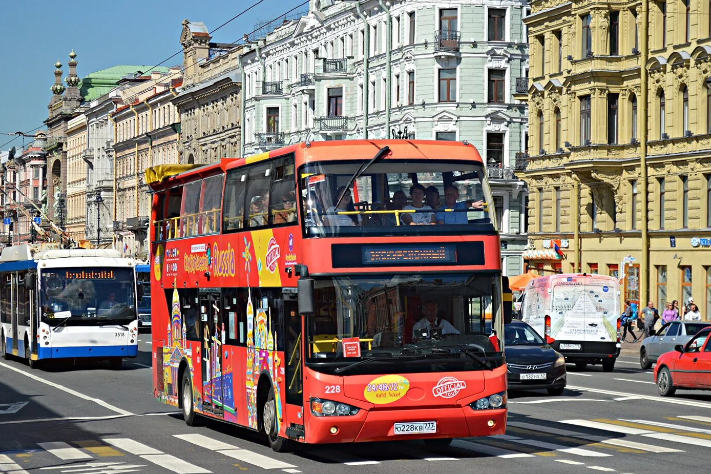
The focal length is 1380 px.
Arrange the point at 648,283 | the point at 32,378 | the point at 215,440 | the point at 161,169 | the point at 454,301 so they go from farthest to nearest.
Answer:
the point at 648,283, the point at 32,378, the point at 161,169, the point at 215,440, the point at 454,301

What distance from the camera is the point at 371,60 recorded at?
75.7 meters

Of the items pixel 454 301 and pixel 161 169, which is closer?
pixel 454 301

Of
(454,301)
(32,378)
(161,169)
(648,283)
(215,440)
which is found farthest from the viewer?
(648,283)

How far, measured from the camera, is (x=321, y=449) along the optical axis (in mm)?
17032

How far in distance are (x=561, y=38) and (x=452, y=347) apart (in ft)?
155

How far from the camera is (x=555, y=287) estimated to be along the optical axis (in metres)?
35.1

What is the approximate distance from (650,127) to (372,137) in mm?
23973

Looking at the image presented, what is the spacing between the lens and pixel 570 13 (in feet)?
193

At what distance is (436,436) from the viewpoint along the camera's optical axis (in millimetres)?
15212

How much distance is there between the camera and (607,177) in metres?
56.5

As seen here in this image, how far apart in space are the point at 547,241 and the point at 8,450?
47122mm

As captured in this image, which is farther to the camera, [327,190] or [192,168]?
[192,168]

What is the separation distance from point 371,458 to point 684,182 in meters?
38.5

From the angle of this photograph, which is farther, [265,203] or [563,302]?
[563,302]

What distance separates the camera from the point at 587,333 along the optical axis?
3437 centimetres

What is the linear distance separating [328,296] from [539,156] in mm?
48792

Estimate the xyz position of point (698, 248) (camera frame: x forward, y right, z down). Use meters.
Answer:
(50.73, 12.66, 0.42)

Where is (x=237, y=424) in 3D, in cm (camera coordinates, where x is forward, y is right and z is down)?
(1799, -154, 245)

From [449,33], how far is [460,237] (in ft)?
189

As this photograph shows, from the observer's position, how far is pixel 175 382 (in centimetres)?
2115

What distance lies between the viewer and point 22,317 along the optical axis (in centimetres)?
3567

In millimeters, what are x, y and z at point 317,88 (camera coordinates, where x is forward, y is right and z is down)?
(78840, -2185, -8476)
